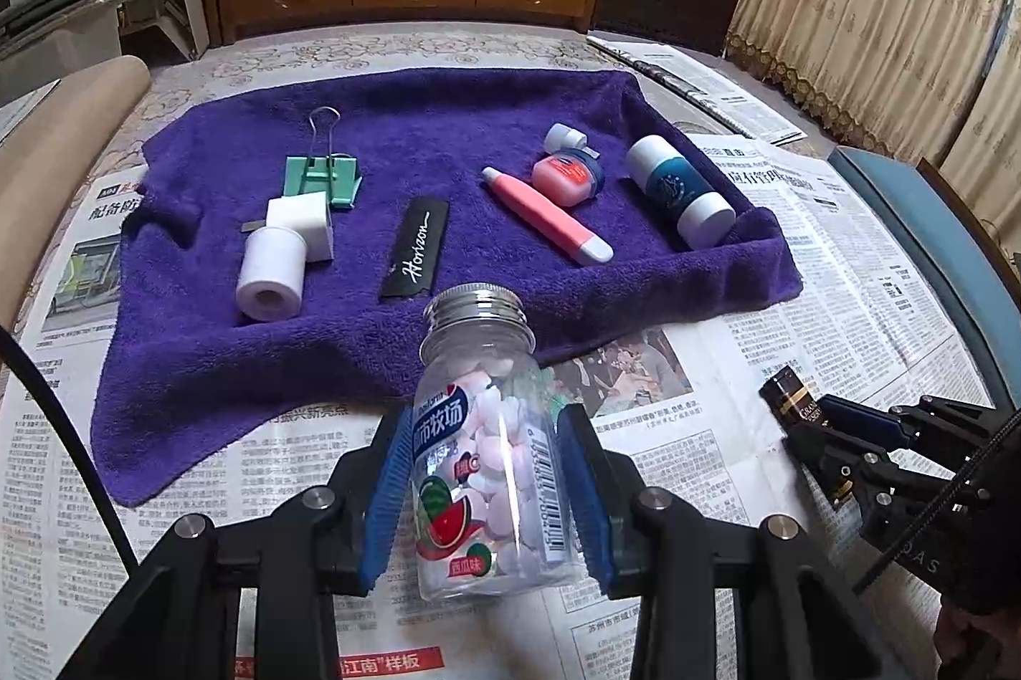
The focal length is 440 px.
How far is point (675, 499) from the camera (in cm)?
7.6
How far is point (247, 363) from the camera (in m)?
0.135
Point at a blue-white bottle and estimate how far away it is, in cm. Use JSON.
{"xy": [679, 189], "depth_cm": 23.3}
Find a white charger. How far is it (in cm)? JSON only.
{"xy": [288, 254], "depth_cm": 17.2}
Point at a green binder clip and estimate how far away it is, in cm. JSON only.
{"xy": [320, 175], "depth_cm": 22.0}
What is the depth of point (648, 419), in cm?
17.5
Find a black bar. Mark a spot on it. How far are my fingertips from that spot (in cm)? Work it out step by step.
Where the fingertips would meet: at (484, 418), depth ≈ 13.1 cm
Black bar: at (417, 250), depth ≈ 19.8 cm
Forward = object depth - fingertip depth = 19.8 - 13.1 = 6.7 cm
Right of the fingertips ≈ -3.0 cm
Down from the fingertips ≈ -5.9 cm
Distance = √(forward² + right² + down²) = √(6.7² + (-3.0)² + (-5.9)²) = 9.4 cm
